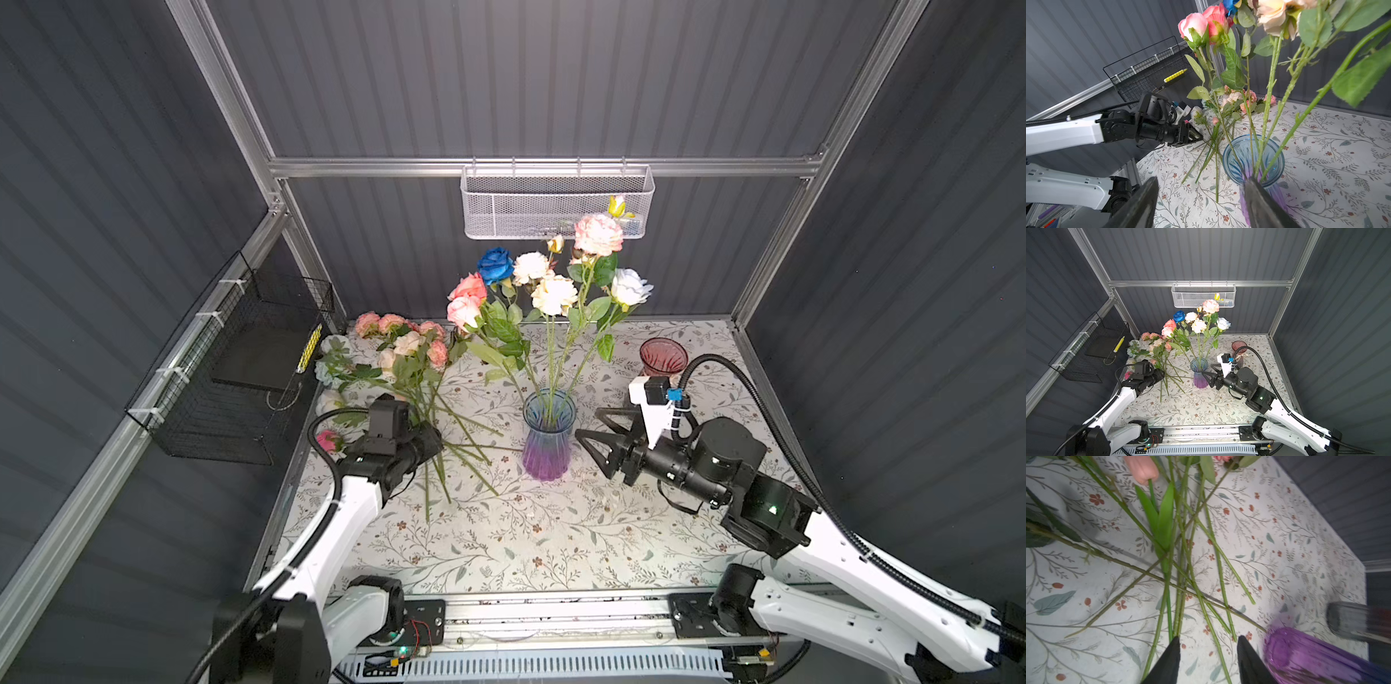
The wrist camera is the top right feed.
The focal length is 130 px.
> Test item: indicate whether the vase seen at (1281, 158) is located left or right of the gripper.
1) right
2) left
1
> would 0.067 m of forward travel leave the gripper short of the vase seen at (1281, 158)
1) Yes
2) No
1
